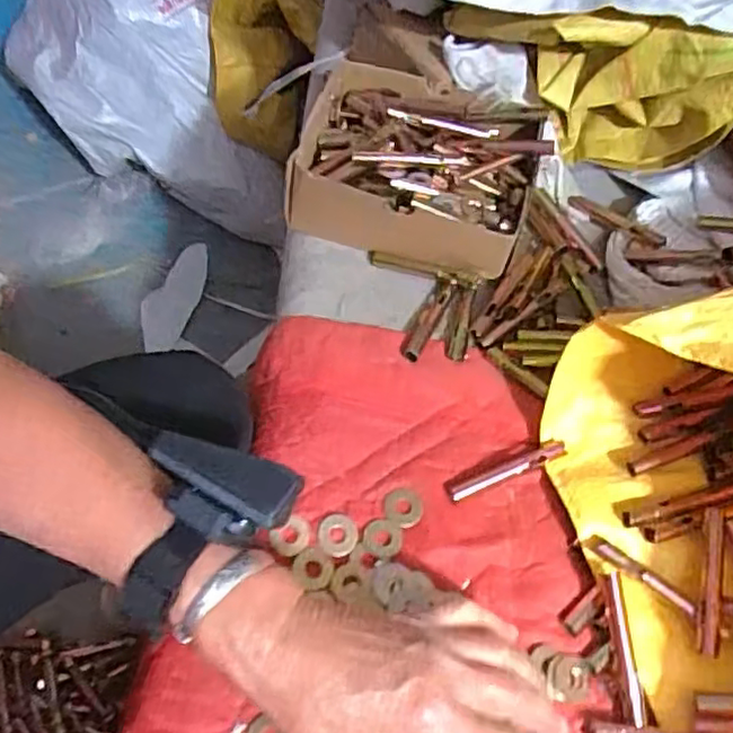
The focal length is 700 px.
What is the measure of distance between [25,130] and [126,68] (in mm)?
315

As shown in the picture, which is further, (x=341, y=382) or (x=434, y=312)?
(x=434, y=312)

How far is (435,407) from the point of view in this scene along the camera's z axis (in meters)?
0.49

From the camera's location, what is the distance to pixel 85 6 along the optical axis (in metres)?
0.97

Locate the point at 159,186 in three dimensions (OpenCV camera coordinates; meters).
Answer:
(-0.324, -0.281, 1.097)

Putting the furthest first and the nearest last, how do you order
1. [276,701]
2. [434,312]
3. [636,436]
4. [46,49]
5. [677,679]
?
[46,49] > [434,312] > [636,436] > [677,679] > [276,701]

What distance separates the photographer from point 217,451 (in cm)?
32.8

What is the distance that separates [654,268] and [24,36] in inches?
40.11

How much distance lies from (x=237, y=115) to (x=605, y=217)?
0.61m

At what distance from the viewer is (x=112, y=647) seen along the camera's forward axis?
2.494ft

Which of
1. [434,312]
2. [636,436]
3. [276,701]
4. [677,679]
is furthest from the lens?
[434,312]

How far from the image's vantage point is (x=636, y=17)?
50.5 centimetres

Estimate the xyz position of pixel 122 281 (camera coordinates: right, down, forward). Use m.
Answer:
(-0.362, -0.126, 1.040)

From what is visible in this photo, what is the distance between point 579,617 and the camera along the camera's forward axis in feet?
1.36

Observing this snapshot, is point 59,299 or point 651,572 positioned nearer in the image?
point 651,572

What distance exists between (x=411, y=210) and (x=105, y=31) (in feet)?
2.26

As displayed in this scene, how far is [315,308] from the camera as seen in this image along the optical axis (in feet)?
1.75

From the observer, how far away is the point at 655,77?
0.57 m

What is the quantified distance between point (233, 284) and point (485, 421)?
0.68 m

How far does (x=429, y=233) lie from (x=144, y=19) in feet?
2.24

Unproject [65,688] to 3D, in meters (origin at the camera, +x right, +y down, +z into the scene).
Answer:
(-0.312, 0.335, 0.729)

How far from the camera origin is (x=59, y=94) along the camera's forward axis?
1.00 metres

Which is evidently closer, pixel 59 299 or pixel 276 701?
pixel 276 701
